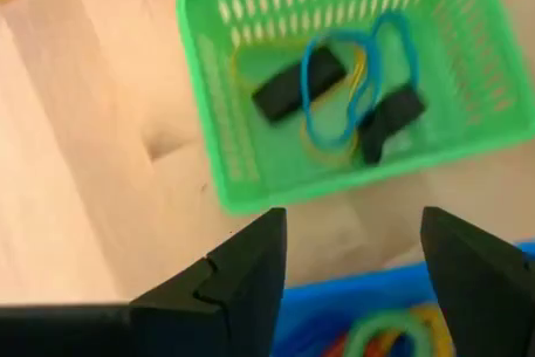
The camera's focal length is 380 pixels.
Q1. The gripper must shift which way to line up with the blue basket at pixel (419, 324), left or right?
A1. right

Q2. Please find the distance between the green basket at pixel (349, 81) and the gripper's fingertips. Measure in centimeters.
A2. 14.2

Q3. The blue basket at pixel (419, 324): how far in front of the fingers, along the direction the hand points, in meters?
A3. 0.055

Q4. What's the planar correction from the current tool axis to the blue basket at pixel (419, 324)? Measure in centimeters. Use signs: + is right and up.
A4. (3.8, -9.0)

